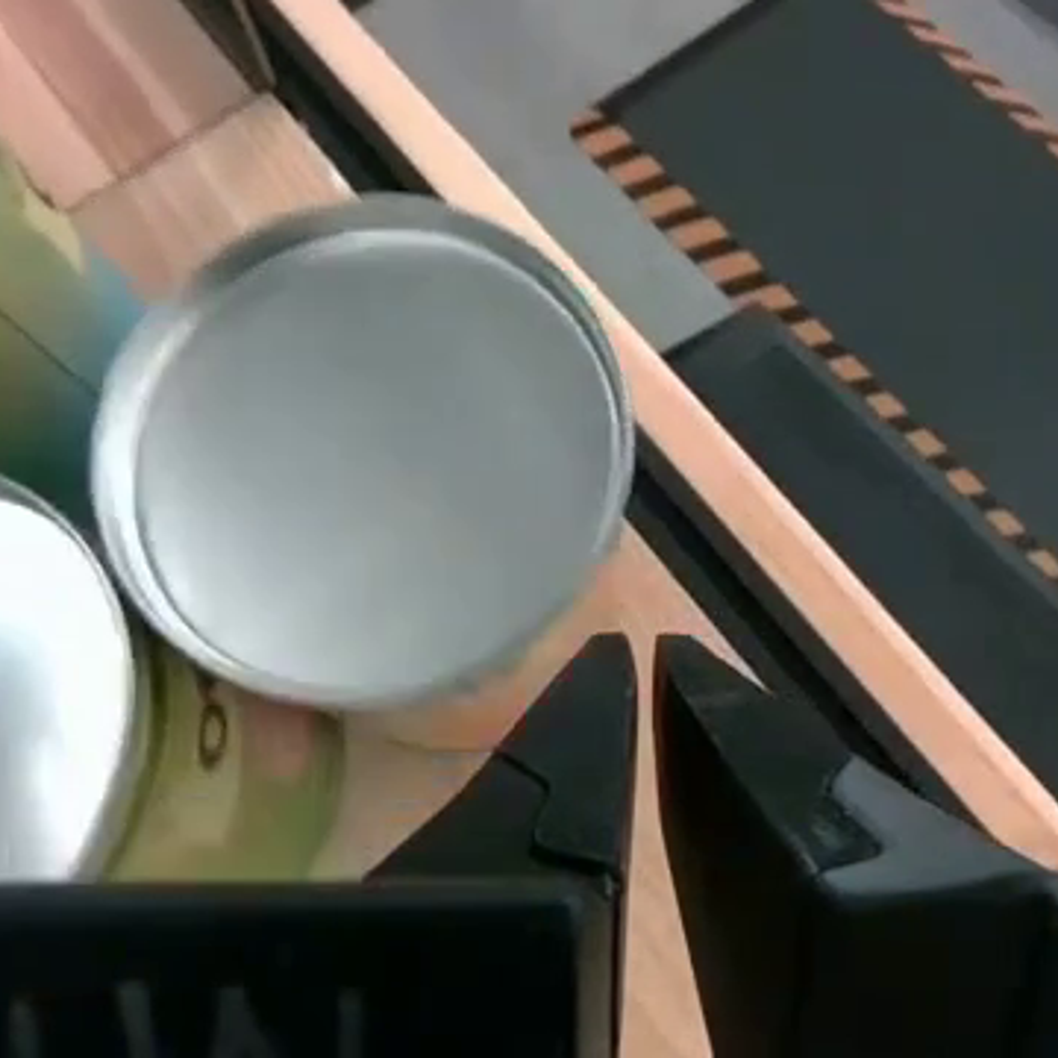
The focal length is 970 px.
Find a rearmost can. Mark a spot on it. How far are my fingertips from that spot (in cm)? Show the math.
Where the fingertips would meet: at (660, 691), depth ≈ 10.9 cm
Rearmost can: at (368, 483), depth ≈ 11.8 cm
Forward = object depth − fingertip depth = 11.8 − 10.9 = 0.9 cm
Right of the fingertips ≈ -3.5 cm
Down from the fingertips ≈ -2.4 cm
Distance = √(forward² + right² + down²) = √(0.9² + (-3.5)² + (-2.4)²) = 4.3 cm
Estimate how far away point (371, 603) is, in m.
0.115
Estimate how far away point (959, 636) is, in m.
0.557
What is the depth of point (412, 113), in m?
0.286
